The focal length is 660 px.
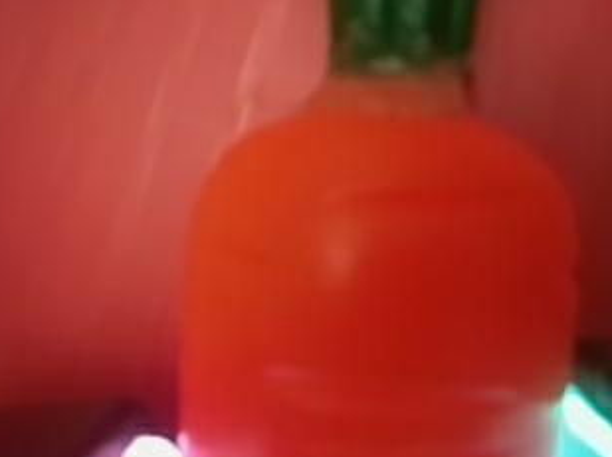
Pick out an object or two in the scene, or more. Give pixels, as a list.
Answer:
- carrot (375, 319)

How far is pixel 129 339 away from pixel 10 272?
20mm

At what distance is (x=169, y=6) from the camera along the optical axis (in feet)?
0.308

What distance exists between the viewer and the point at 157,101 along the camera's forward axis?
9.5 cm

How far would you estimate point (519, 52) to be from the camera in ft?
0.293

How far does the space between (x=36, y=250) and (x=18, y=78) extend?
0.025 metres

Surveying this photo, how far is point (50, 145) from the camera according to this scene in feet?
0.318

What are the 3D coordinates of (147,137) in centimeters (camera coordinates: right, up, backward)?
(-2.3, 1.3, -9.6)

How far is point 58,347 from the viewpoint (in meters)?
0.098

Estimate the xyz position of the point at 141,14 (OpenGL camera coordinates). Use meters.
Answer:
(-0.024, 0.031, -0.094)

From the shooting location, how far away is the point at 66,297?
98 millimetres

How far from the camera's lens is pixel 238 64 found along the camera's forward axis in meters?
0.093

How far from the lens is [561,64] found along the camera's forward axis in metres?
0.089
